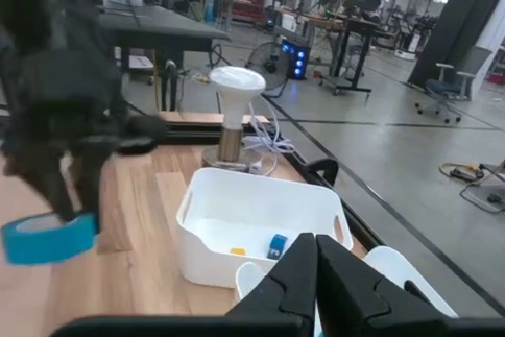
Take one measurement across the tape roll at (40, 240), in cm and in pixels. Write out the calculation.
Real size ≈ 3.9 cm
Edges: (45, 214), (51, 262)
Size in pixels = sqrt((51 - 45)^2 + (262 - 214)^2) = 48 px
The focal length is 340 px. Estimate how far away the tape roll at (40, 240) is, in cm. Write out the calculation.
Distance = focal length * real size / size in pixels = 340 * 3.9 / 48 = 27.6 cm
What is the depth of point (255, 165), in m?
0.650
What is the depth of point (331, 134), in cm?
371.2
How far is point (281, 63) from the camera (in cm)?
506.4
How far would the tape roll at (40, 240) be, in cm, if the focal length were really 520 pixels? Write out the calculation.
Distance = focal length * real size / size in pixels = 520 * 3.9 / 48 = 42.2 cm
